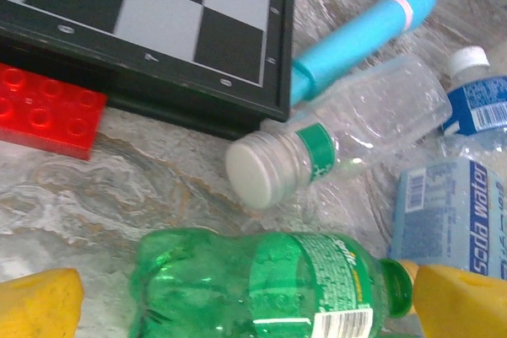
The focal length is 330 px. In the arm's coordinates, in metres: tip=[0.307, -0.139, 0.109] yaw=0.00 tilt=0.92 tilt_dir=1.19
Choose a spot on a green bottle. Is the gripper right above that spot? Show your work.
Green bottle: pixel (292, 297)
Spot straight below the gripper: (201, 288)
Offset right in the image ≈ 0.036 m
Offset up in the image ≈ -0.003 m
Image right, in the arm's axes = (cos(yaw), sin(yaw)) = (cos(0.00), sin(0.00)) = (1.000, 0.000)
Image up, in the arm's axes = (-sin(yaw), cos(yaw)) = (0.000, 1.000)
Move = offset right × image right + offset up × image up = 0.036 × (1.000, 0.000) + (-0.003) × (0.000, 1.000) = (0.036, -0.003) m
Goal = tip + move = (0.307, -0.139) + (0.036, -0.003) = (0.343, -0.142) m
Distance to move = √(0.036² + (-0.003)²) = 0.036 m
Lined up (within 0.02 m)? 0.036 ≥ 0.02, so no
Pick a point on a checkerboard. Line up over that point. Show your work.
Checkerboard: pixel (198, 22)
Spot straight below the gripper: (201, 288)
Offset right in the image ≈ -0.006 m
Offset up in the image ≈ 0.137 m
Image right, in the arm's axes = (cos(yaw), sin(yaw)) = (cos(0.00), sin(0.00)) = (1.000, 0.000)
Image up, in the arm's axes = (-sin(yaw), cos(yaw)) = (0.000, 1.000)
Move = offset right × image right + offset up × image up = -0.006 × (1.000, 0.000) + 0.137 × (0.000, 1.000) = (-0.006, 0.137) m
Goal = tip + move = (0.307, -0.139) + (-0.006, 0.137) = (0.301, -0.002) m
Distance to move = √((-0.006)² + 0.137²) = 0.137 m
Lined up already (within 0.02 m)? 0.137 ≥ 0.02, so no
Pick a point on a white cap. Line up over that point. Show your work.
White cap: pixel (471, 56)
Spot straight below the gripper: (201, 288)
Offset right in the image ≈ 0.245 m
Offset up in the image ≈ 0.197 m
Image right, in the arm's axes = (cos(yaw), sin(yaw)) = (cos(0.00), sin(0.00)) = (1.000, 0.000)
Image up, in the arm's axes = (-sin(yaw), cos(yaw)) = (0.000, 1.000)
Move = offset right × image right + offset up × image up = 0.245 × (1.000, 0.000) + 0.197 × (0.000, 1.000) = (0.245, 0.197) m
Goal = tip + move = (0.307, -0.139) + (0.245, 0.197) = (0.552, 0.058) m
Distance to move = √(0.245² + 0.197²) = 0.314 m
Lined up already (within 0.02 m)? 0.314 ≥ 0.02, so no
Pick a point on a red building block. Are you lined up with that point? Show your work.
Red building block: pixel (18, 106)
Spot straight below the gripper: (201, 288)
Offset right in the image ≈ -0.081 m
Offset up in the image ≈ 0.077 m
Image right, in the arm's axes = (cos(yaw), sin(yaw)) = (cos(0.00), sin(0.00)) = (1.000, 0.000)
Image up, in the arm's axes = (-sin(yaw), cos(yaw)) = (0.000, 1.000)
Move = offset right × image right + offset up × image up = -0.081 × (1.000, 0.000) + 0.077 × (0.000, 1.000) = (-0.081, 0.077) m
Goal = tip + move = (0.307, -0.139) + (-0.081, 0.077) = (0.226, -0.062) m
Distance to move = √((-0.081)² + 0.077²) = 0.112 m
Lined up (within 0.02 m)? 0.112 ≥ 0.02, so no
